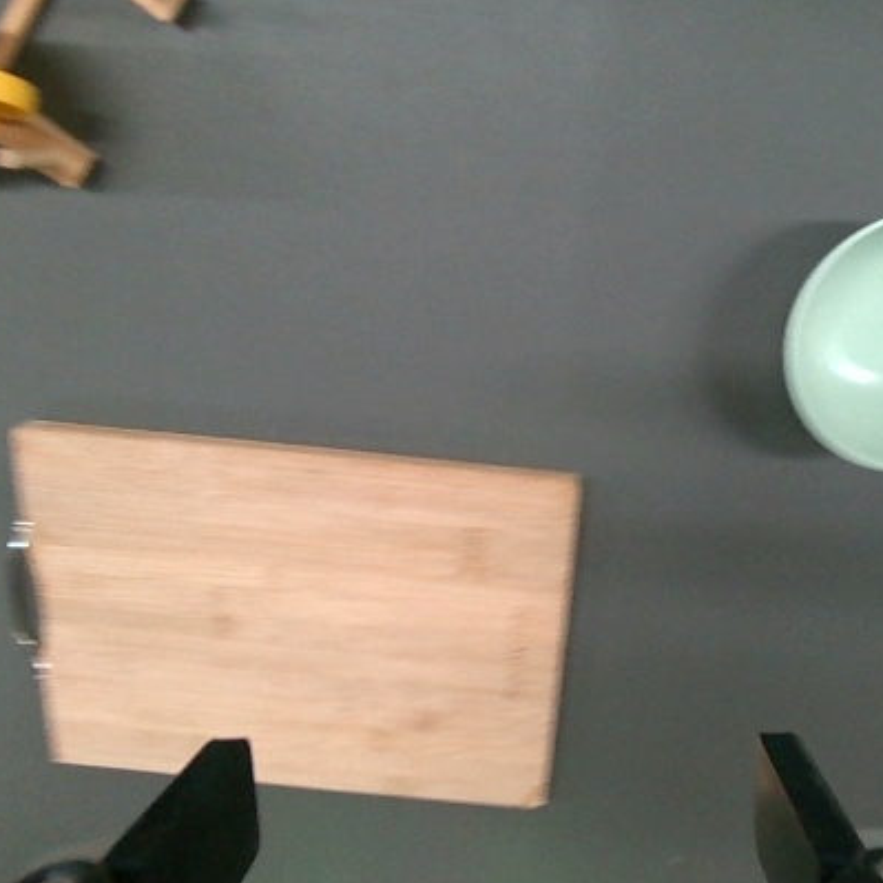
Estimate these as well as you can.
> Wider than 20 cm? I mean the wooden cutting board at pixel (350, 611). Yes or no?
yes
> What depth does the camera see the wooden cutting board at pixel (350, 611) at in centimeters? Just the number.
53.1
